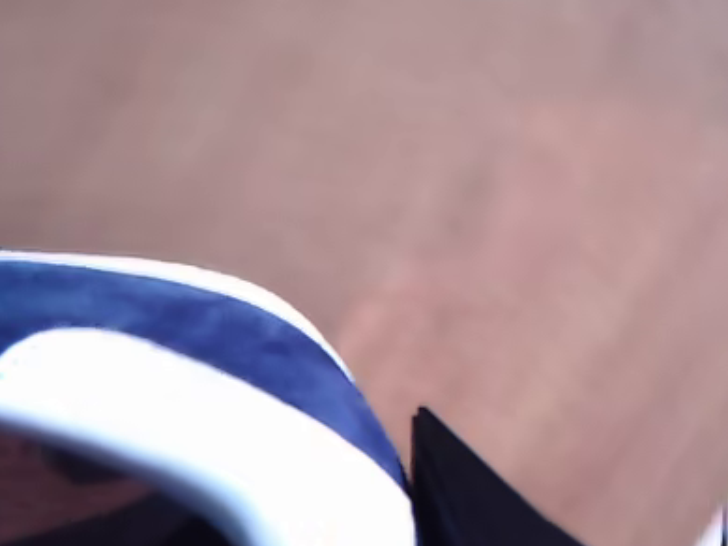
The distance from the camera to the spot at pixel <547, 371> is 8 in.
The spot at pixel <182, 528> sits 4 in from the camera.
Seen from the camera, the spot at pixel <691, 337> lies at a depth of 8 in.
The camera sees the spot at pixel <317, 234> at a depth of 8 in.
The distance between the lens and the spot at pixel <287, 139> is 7 in.
